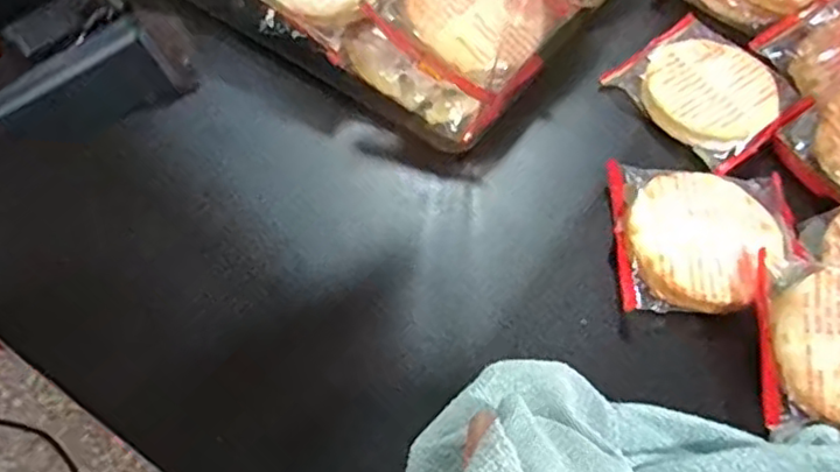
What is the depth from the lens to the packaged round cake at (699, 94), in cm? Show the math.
Opposite edges: (647, 44), (770, 139)
True span parallel to the image plane ≈ 9.4 cm
Span in pixels = √((770 − 647)² + (139 − 44)²) = 155 px
Focal length ≈ 730 px
Distance from the camera = focal length × true span / span in pixels = 730 × 9.4 / 155 = 44.3 cm
